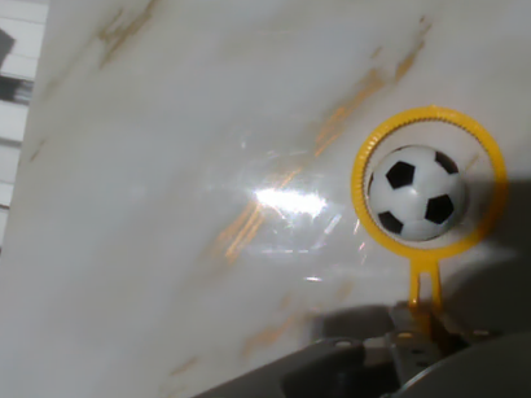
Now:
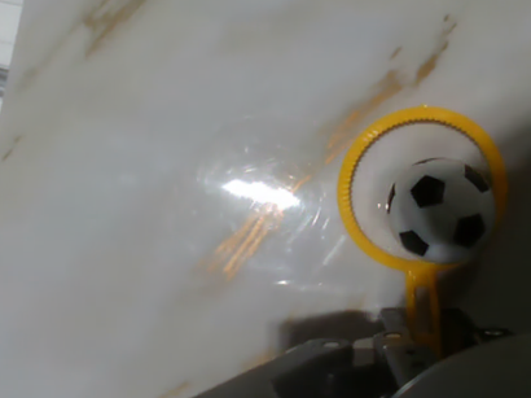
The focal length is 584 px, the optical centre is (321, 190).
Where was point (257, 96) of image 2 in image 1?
[252, 97]
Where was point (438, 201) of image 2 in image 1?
[408, 183]
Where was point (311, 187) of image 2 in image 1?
[304, 178]
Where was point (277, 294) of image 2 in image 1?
[277, 277]
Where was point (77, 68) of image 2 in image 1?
[93, 78]
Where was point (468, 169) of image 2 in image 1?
[439, 154]
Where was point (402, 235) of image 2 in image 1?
[381, 216]
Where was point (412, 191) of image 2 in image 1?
[387, 175]
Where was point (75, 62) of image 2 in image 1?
[92, 73]
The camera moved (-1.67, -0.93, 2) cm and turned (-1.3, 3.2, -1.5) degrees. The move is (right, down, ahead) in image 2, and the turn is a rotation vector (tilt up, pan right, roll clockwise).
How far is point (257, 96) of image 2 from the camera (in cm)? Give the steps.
In image 1: (252, 97)
Lens distortion: small
With the camera's turn undone = (252, 97) rotated by (1.3, -3.2, 1.5) degrees = (221, 80)
Shift in x = 221 - 257 = -36 px
Pixels from centre = 221 - 321 = -100 px
Depth = (focal length × move right - pixels from centre × move ahead) / shift = (584 × (-1.67) - (-100) × 2) / (-36) = (-975.28 - (-200)) / (-36) = -775.28 / (-36) = 21.5 cm
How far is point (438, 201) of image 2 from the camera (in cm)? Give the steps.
In image 1: (408, 183)
Lens distortion: small
With the camera's turn undone = (408, 183) rotated by (1.3, -3.2, 1.5) degrees = (375, 172)
Shift in x = 375 - 438 = -63 px
Pixels from centre = 375 - 321 = 54 px
Depth = (focal length × move right - pixels from centre × move ahead) / shift = (584 × (-1.67) - 54 × 2) / (-63) = (-975.28 - 108) / (-63) = -1083.28 / (-63) = 17.2 cm
